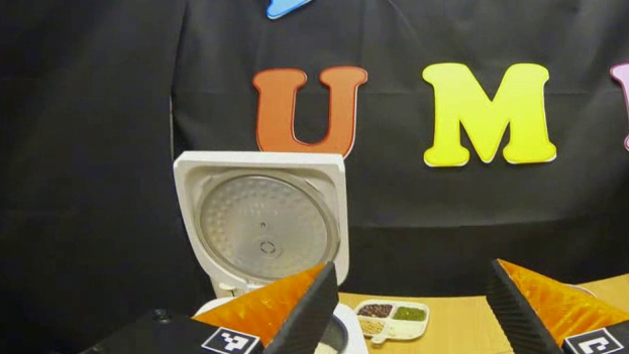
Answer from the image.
Report the depth value at point (245,193). (Unit: cm) Format: JSON

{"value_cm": 41}

Which of these is closer to the viewer: point (400,352) or point (454,153)? Format: JSON

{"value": "point (400,352)"}

Camera distance of point (220,93)? (Unit: cm) Format: JSON

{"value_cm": 87}

Is point (323,174) or point (323,77) the nearer one? Format: JSON

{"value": "point (323,174)"}

From this vantage point, how far off is point (209,55)? (Unit: cm) Format: JSON

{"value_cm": 87}

Point (220,93) is how far from point (323,77)? (Unit: cm) Format: JSON

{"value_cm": 30}

